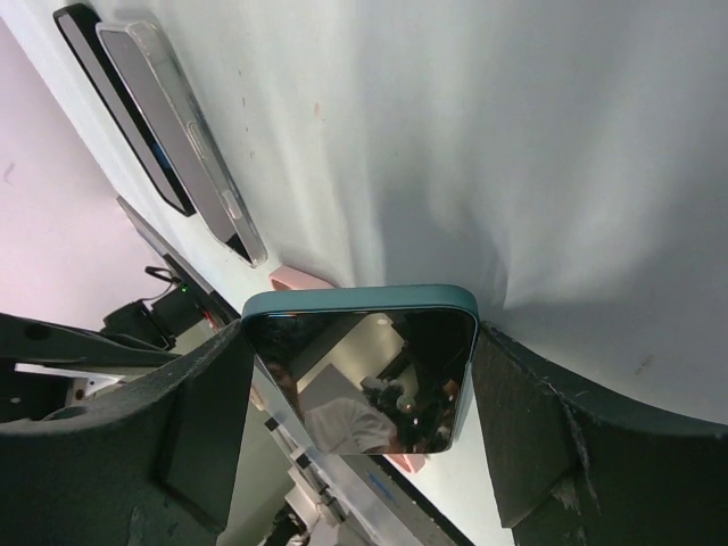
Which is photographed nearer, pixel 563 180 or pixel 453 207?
pixel 563 180

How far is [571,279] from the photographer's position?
0.106 metres

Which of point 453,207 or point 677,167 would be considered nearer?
point 677,167

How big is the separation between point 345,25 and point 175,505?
0.388 feet

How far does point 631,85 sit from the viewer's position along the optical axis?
73mm

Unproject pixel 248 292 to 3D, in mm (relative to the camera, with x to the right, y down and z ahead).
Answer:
(-110, 16, 407)

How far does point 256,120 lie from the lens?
18.7 centimetres

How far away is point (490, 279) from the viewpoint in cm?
13.0

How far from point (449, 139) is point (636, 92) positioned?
0.045 m

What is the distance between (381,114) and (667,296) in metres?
0.083

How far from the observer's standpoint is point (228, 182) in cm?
25.3

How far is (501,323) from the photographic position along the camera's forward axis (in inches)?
5.44

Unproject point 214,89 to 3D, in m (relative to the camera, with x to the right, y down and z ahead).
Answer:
(-0.070, -0.084, 0.200)

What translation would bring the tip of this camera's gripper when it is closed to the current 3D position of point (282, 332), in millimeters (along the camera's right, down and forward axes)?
(-27, 1, -6)

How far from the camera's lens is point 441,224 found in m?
0.133

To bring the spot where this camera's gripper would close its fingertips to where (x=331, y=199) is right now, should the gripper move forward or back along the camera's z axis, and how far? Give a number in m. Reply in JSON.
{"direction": "forward", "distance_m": 0.028}

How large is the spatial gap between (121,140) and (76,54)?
140 millimetres

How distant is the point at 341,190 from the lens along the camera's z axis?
16.7 cm

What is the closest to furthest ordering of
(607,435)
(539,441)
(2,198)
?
(607,435)
(539,441)
(2,198)

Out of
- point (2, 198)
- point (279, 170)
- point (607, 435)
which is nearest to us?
point (607, 435)

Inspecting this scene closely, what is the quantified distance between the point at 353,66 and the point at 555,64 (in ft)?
0.196

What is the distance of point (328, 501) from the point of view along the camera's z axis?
1133mm

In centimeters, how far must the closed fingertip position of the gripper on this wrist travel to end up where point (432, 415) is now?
6.4

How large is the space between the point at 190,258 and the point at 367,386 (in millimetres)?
473

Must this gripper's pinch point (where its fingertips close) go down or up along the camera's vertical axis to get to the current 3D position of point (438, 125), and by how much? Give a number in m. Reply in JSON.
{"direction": "up", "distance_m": 0.054}

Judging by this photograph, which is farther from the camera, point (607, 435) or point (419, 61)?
point (419, 61)

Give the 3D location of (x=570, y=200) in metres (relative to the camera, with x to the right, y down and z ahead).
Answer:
(0.043, -0.016, 0.095)
